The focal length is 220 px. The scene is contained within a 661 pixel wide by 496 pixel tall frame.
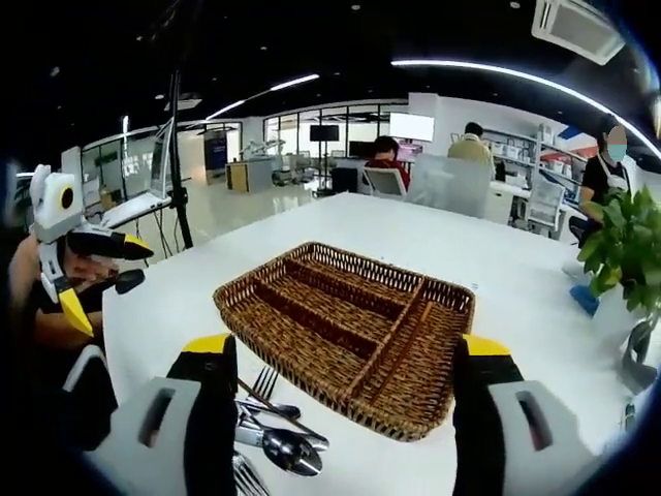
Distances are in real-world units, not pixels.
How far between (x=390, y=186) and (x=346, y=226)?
4.409 ft

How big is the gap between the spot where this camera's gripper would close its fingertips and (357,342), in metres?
0.14

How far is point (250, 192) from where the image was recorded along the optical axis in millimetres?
4481

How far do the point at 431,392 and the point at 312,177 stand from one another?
5.41 meters

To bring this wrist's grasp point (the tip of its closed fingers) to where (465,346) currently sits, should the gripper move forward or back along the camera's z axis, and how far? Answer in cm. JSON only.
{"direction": "back", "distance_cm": 4.4}

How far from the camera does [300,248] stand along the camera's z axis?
453 millimetres

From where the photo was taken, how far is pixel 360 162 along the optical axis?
4.04 metres

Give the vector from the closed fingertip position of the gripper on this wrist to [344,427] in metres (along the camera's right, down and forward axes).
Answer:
(-0.009, 0.147, 0.044)

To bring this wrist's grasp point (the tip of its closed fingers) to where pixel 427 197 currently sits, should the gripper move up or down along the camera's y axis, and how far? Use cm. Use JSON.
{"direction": "up", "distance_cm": 28.7}

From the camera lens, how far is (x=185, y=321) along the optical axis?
0.29 meters

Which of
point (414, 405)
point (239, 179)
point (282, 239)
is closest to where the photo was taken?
point (414, 405)

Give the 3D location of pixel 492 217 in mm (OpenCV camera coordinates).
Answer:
(1892, -293, 2282)

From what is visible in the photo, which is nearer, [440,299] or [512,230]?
[440,299]

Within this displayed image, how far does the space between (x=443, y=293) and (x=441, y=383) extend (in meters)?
0.17

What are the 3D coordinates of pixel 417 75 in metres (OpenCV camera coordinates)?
(1.531, -3.357, 3.309)

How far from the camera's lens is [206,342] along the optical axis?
0.09 meters

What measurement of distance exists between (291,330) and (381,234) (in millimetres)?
428

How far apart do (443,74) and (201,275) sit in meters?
4.80

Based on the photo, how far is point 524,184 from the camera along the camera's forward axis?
2781 mm

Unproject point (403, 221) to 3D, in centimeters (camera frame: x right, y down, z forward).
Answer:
(21.8, -6.9, 76.2)

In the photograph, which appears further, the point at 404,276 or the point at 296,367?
the point at 404,276

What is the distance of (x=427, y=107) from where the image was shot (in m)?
3.81

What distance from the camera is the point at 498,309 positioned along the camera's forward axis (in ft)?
1.08

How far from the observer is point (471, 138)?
5.684 ft

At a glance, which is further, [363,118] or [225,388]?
[363,118]

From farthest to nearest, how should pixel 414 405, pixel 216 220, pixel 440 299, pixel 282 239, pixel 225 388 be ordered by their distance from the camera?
pixel 216 220, pixel 282 239, pixel 440 299, pixel 414 405, pixel 225 388

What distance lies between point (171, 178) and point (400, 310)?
32.53 inches
